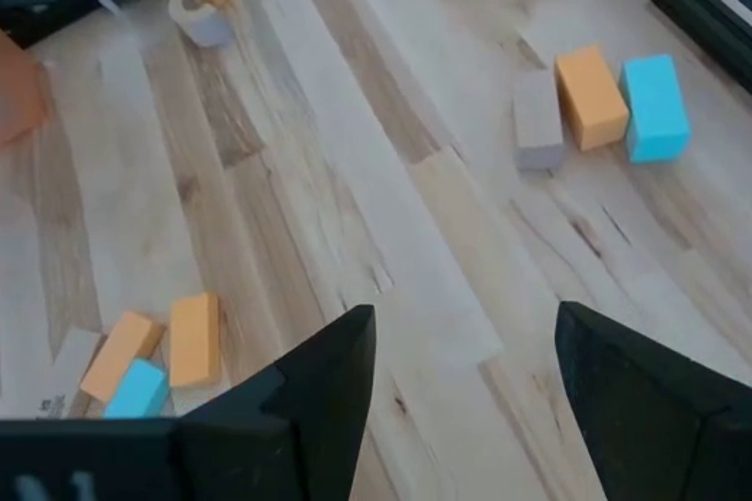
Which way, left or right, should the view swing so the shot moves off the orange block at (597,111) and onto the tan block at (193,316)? left
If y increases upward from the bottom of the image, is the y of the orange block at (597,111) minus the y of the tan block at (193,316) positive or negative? positive
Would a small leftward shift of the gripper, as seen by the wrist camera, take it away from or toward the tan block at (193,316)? toward
